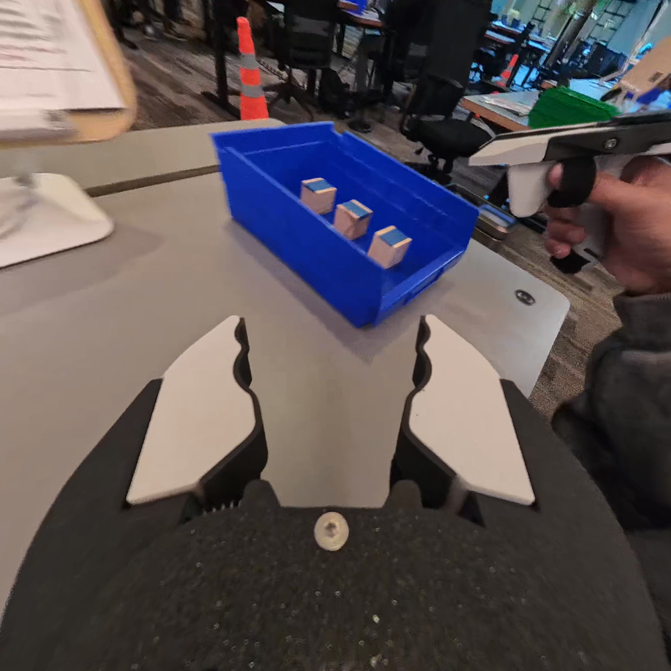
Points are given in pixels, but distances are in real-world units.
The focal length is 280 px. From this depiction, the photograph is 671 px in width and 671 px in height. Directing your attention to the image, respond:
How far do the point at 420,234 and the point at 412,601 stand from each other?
17.30 inches

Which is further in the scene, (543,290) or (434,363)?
(543,290)

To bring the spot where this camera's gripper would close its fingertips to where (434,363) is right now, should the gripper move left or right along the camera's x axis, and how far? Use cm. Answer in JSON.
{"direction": "right", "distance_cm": 3.4}

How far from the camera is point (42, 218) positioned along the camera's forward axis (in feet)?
1.095

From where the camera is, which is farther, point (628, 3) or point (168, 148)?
point (628, 3)

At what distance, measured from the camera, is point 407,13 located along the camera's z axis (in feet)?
8.013

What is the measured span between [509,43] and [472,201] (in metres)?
4.651

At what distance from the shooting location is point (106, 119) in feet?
0.871

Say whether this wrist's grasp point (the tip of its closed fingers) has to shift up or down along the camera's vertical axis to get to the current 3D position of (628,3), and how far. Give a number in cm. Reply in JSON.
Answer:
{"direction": "up", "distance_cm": 461.1}

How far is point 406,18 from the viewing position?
247.6 centimetres

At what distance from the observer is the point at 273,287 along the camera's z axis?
1.147 feet

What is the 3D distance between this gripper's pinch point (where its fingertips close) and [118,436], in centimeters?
9.7

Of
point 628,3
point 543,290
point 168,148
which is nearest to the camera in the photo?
point 543,290

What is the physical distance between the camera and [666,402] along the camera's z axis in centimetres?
22.8

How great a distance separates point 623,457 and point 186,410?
371mm

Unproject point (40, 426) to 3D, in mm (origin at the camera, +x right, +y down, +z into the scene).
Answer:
(-224, 69, 214)

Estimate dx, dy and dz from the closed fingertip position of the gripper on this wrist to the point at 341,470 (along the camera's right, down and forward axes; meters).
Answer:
(0.006, 0.124, 0.094)

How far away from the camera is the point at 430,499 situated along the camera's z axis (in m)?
0.070

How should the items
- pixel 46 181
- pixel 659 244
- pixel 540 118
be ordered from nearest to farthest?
pixel 659 244 < pixel 46 181 < pixel 540 118

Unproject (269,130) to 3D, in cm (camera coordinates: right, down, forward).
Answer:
(-9.1, -28.1, 38.6)

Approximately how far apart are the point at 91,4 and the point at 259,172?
177 mm

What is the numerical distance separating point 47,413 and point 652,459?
0.494 metres

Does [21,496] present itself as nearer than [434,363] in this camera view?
No

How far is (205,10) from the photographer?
10.485ft

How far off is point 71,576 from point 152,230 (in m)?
0.413

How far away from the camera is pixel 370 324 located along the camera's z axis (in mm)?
345

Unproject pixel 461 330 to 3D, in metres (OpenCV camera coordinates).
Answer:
(0.166, -0.007, 0.371)
